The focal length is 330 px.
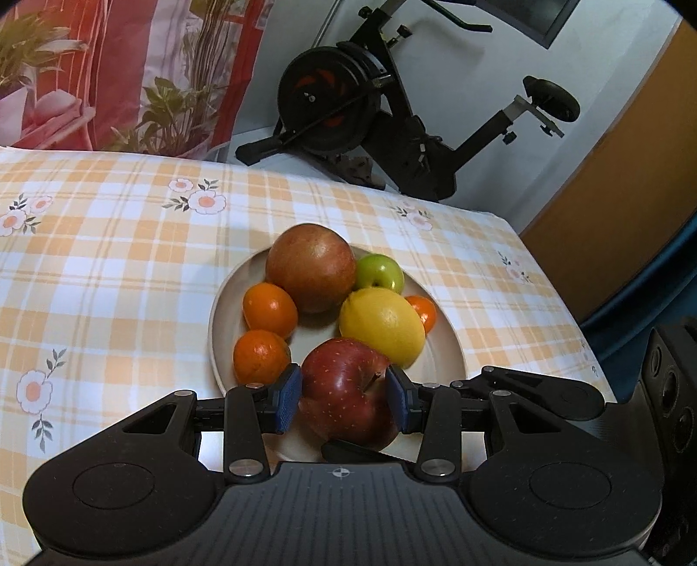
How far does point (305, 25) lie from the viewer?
1049 millimetres

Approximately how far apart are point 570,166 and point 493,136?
449mm

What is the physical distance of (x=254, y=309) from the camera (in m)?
0.202

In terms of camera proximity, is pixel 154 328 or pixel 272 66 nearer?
pixel 154 328

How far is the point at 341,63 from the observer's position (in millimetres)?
990

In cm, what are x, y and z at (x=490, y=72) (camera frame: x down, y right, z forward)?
(-88.7, 59.4, 97.4)

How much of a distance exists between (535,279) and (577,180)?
0.388 m

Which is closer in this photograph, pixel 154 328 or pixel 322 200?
pixel 154 328

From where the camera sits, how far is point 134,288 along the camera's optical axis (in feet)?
0.676

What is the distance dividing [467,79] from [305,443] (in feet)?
4.586

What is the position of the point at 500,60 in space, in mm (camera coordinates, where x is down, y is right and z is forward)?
(-927, 627, 924)

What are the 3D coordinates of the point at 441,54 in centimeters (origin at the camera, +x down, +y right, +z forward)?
(-99.6, 41.4, 102.9)

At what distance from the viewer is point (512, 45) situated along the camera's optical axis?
2.820ft

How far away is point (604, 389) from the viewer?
1.198ft

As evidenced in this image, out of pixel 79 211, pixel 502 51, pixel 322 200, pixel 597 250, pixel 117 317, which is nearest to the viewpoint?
pixel 117 317

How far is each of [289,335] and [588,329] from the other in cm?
92.8

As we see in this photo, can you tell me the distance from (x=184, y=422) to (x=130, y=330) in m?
0.150

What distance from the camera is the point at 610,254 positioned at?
0.623 m

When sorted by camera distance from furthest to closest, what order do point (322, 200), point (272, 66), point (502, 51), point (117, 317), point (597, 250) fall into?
point (272, 66)
point (502, 51)
point (597, 250)
point (322, 200)
point (117, 317)

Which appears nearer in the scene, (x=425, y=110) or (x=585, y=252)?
(x=585, y=252)

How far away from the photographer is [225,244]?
266 mm

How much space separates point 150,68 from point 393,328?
658 mm

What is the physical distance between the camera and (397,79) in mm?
971
